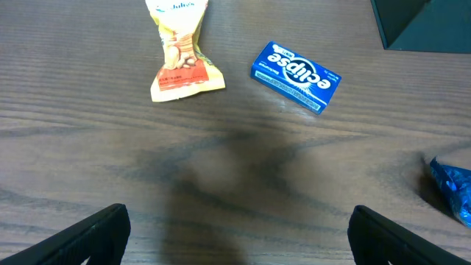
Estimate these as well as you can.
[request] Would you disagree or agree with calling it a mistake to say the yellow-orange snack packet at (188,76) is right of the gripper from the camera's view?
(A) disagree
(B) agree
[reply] (B) agree
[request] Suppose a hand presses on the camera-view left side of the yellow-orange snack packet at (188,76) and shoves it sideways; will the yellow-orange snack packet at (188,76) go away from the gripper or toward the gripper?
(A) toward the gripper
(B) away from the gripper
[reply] (A) toward the gripper
